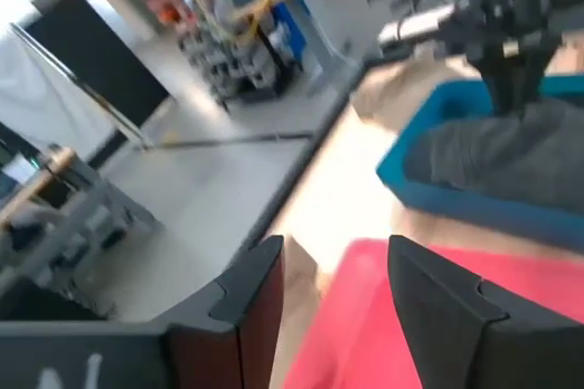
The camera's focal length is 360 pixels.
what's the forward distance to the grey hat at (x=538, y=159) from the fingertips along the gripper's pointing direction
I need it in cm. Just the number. 22.3
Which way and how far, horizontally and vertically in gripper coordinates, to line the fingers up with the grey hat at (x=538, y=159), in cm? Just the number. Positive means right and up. +20.2, -2.9
